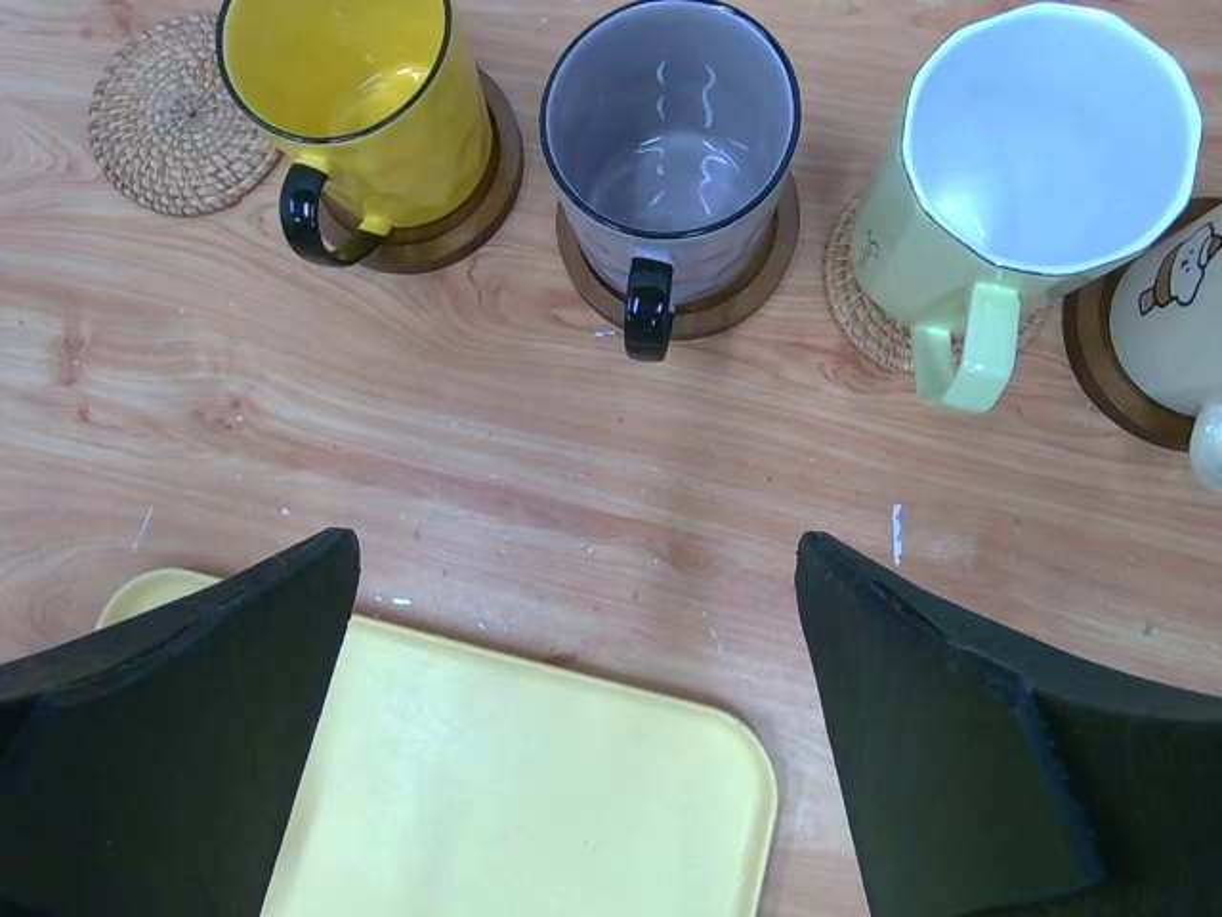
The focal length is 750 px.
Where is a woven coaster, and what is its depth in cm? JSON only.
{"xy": [172, 142], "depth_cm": 36.8}
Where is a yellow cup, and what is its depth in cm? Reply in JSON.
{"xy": [363, 86], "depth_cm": 34.2}
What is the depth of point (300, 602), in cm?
12.4
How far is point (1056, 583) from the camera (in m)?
0.311
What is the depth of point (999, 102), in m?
0.242
